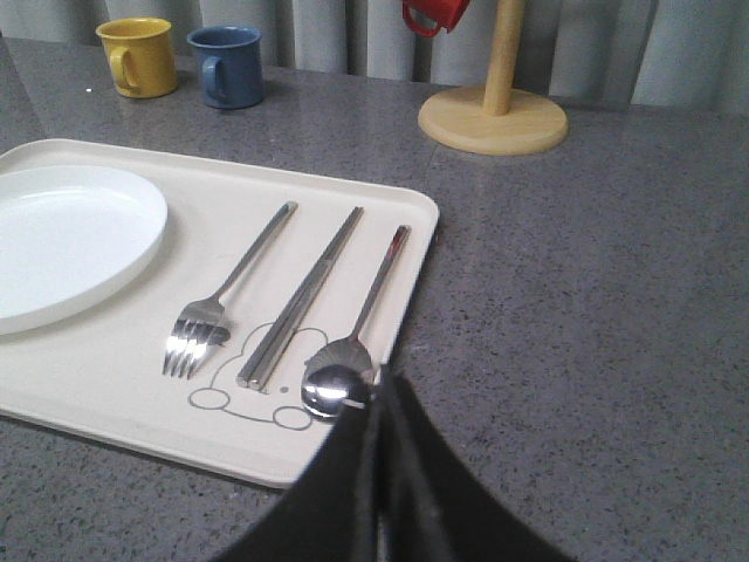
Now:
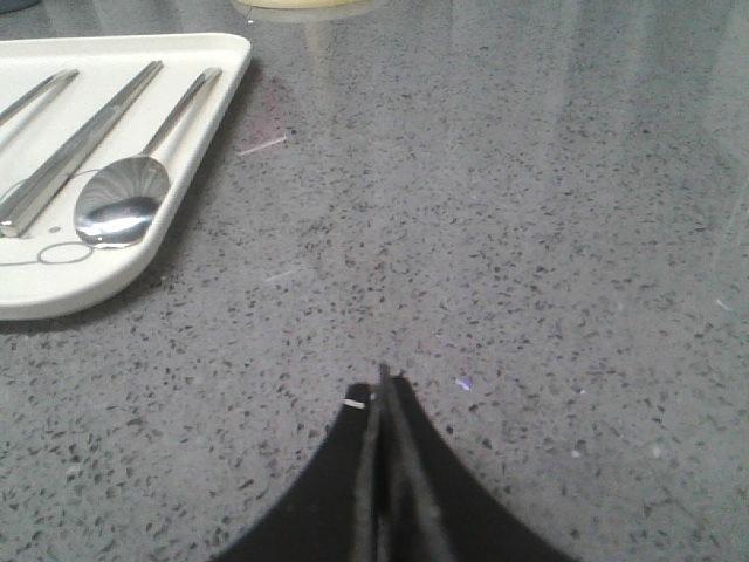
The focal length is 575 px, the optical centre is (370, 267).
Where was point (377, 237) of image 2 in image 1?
[528, 464]
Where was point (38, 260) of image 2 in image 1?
[273, 420]
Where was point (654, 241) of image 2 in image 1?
out of view
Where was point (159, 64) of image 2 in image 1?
[361, 211]
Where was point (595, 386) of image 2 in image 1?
out of view
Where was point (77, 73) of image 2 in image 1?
[297, 206]
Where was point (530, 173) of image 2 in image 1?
[668, 423]
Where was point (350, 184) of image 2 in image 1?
[509, 394]
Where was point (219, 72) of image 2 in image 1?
[409, 230]
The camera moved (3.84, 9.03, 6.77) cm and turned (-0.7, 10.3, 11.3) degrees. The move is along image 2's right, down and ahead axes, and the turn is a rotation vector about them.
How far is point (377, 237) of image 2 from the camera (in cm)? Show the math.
Match in image 1: (528, 464)
Lens distortion: small
Without the rotation = (528, 464) rotated by (0.7, -10.3, -11.3) degrees = (454, 426)
Disparity in y = 426 − 237 = 189 px
Pixels from centre = 426 − 267 = 159 px
Depth = (focal length × move down − pixels from centre × move ahead) / disparity = (575 × 9.03 − 159 × 6.77) / 189 = (5192.25 − 1076.43) / 189 = 4115.82 / 189 = 21.8 cm
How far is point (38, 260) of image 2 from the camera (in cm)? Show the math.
Match in image 1: (273, 420)
Lens distortion: small
Without the rotation = (273, 420) rotated by (0.7, -10.3, -11.3) degrees = (197, 446)
Disparity in y = 446 − 260 = 186 px
Pixels from centre = 446 − 267 = 179 px
Depth = (focal length × move down − pixels from centre × move ahead) / disparity = (575 × 9.03 − 179 × 6.77) / 186 = (5192.25 − 1211.83) / 186 = 3980.42 / 186 = 21.4 cm
